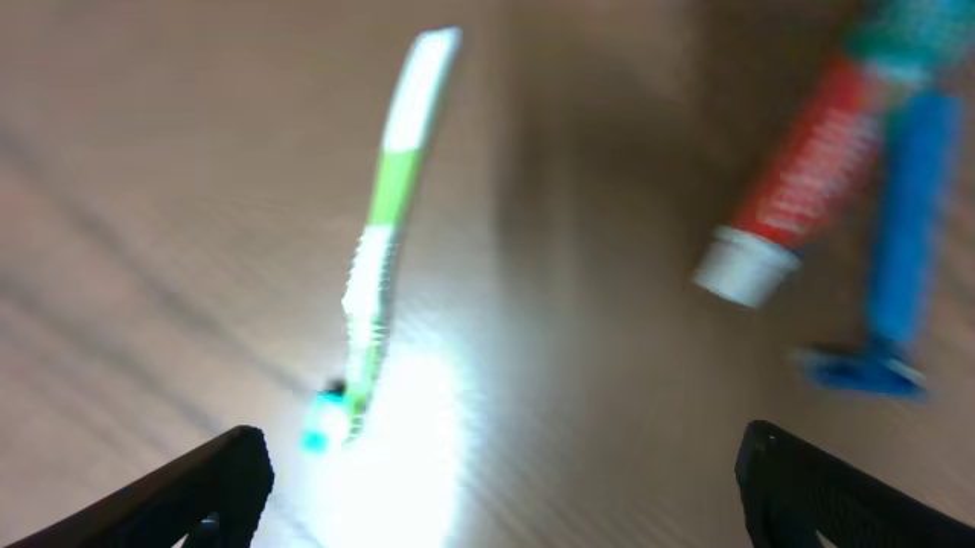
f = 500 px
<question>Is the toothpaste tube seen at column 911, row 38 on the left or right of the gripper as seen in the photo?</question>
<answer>Right</answer>
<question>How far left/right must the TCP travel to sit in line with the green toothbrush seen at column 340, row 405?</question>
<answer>Left 6.7 cm</answer>
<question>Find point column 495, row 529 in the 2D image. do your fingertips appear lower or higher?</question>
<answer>Higher</answer>
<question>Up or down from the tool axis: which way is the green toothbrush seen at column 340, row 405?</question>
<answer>Down</answer>
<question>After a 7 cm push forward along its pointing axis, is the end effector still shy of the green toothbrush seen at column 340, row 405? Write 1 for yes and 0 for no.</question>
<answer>1</answer>
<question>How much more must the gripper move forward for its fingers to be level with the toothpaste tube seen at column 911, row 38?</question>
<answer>About 11.8 cm</answer>
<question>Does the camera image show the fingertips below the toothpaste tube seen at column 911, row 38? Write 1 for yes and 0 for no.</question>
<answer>1</answer>
